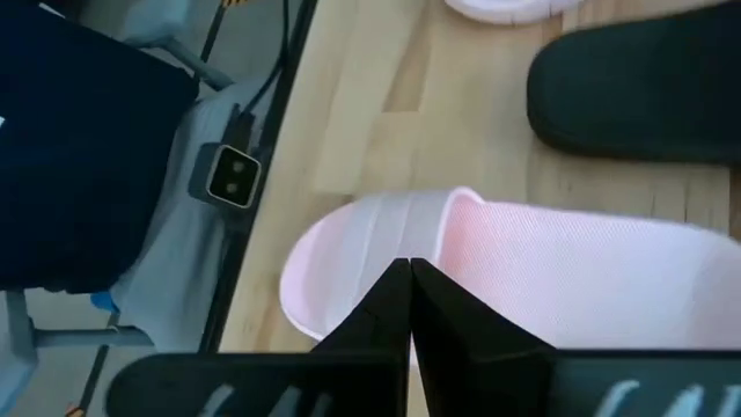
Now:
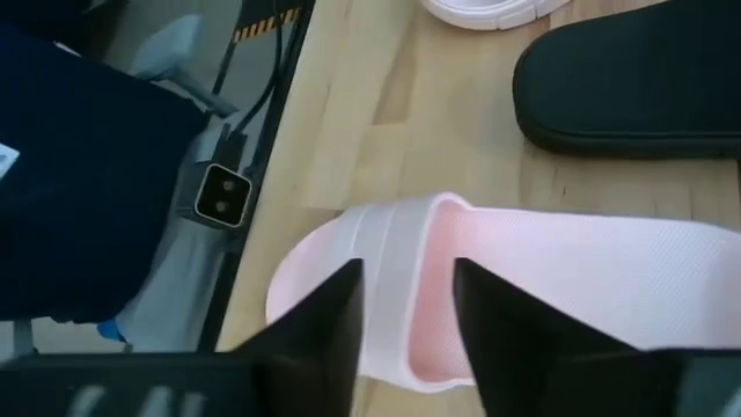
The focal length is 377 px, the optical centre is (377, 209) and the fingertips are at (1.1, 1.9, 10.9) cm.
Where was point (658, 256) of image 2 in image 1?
[654, 254]
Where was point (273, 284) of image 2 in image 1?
[287, 266]
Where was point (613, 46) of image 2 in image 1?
[624, 54]
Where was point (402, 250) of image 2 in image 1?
[420, 241]
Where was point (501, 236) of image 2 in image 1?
[513, 230]
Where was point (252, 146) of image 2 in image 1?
[260, 126]
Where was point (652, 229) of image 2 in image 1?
[649, 231]
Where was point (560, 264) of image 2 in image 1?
[566, 257]
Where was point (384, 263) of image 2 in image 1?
[402, 251]
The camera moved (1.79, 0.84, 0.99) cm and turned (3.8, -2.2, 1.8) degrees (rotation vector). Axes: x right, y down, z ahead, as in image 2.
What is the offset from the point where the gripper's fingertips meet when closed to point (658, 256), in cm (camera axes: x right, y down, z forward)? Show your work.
Match in image 1: (654, 254)
Lens distortion: small
With the camera's turn undone = (654, 254) rotated by (-3.8, 2.2, -1.8) degrees = (682, 272)
Parallax in x = 682 − 658 = 24 px
Pixels from centre = 682 − 377 = 305 px
Depth = (focal length × move right − pixels from centre × move ahead) ÷ parallax = (377 × 1.79 − 305 × 0.99) ÷ 24 = (674.83 − 301.95) ÷ 24 = 372.88 ÷ 24 = 15.5 cm
Right of the camera ≈ 11.7 cm
Down from the camera ≈ 2.0 cm
Offset = (right, down, depth) − fingertips = (11.7, 2.0, 15.5) − (1.1, 1.9, 10.9) = (10.6, 0.1, 4.6) cm
If I closed now, would that point be between the fingertips? no
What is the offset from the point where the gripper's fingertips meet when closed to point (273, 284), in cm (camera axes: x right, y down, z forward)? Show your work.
Match in image 1: (287, 266)
Lens distortion: small
With the camera's turn undone = (287, 266) rotated by (-3.8, 2.2, -1.8) degrees = (303, 294)
Parallax in x = 303 − 273 = 30 px
Pixels from centre = 303 − 377 = -74 px
Depth = (focal length × move right − pixels from centre × move ahead) ÷ parallax = (377 × 1.79 − (-74) × 0.99) ÷ 30 = (674.83 − (-73.26)) ÷ 30 = 748.09 ÷ 30 = 24.9 cm
Right of the camera = (x − centre x) × depth ÷ focal length = (273 − 377) × 24.9 ÷ 377 = -6.9 cm
Down from the camera = (y − centre y) × depth ÷ focal length = (284 − 209) × 24.9 ÷ 377 = 5.0 cm
Offset = (right, down, depth) − fingertips = (-6.9, 5.0, 24.9) − (1.1, 1.9, 10.9) = (-8.0, 3.1, 14.0) cm
If I closed now, would that point be between the fingertips? no
